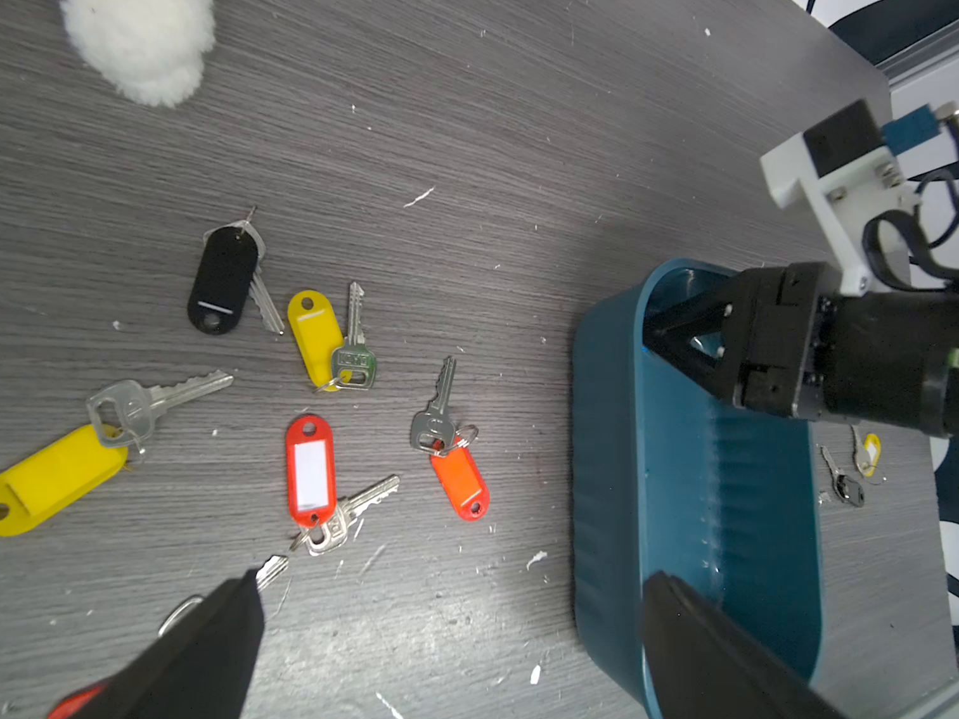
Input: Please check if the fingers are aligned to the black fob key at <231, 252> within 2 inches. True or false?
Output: false
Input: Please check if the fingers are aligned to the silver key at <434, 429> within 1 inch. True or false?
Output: false
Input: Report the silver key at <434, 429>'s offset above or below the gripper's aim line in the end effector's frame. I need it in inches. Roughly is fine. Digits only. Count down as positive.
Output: 2
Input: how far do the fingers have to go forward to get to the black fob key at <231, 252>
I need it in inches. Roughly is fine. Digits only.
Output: 5
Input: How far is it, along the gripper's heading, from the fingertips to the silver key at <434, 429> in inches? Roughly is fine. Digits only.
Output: 5
